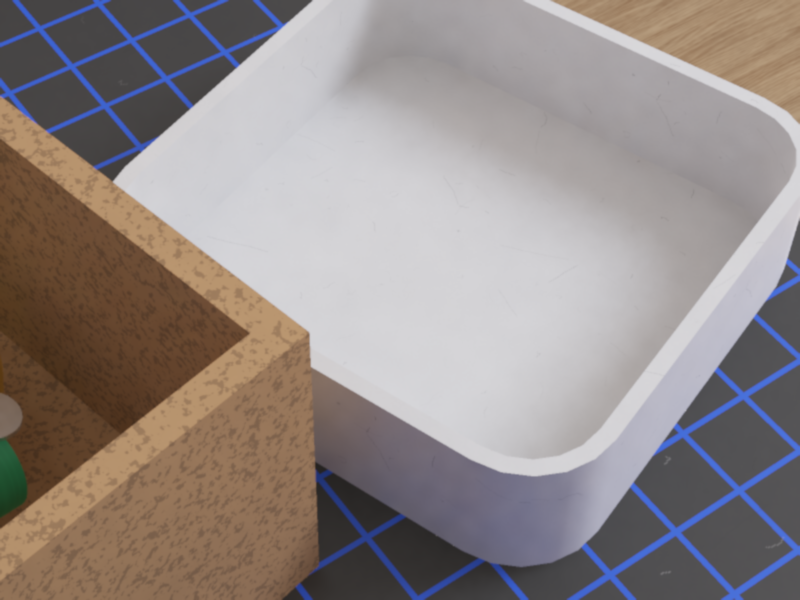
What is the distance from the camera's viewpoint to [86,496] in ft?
1.329

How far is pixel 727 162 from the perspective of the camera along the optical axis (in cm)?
61.9

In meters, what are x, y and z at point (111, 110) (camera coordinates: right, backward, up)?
(-0.115, -0.661, 0.075)

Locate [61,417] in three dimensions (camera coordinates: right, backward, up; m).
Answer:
(-0.114, -0.563, -0.040)

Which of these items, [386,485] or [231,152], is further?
[231,152]

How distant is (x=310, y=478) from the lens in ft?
1.607

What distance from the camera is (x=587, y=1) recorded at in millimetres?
1717

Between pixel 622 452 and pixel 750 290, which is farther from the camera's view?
pixel 750 290

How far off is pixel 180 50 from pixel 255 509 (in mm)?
271

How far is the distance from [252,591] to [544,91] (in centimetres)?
24.9

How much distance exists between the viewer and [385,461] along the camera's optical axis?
527 millimetres

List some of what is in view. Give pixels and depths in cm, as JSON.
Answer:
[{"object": "bin", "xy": [487, 247], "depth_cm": 61.4}]

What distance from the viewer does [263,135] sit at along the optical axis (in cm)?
62.9

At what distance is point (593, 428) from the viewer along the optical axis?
0.563m

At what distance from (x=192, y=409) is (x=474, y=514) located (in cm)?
12.7

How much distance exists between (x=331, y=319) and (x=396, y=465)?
0.084 meters

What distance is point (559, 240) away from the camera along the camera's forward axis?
0.617 metres

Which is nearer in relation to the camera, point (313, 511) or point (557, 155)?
point (313, 511)
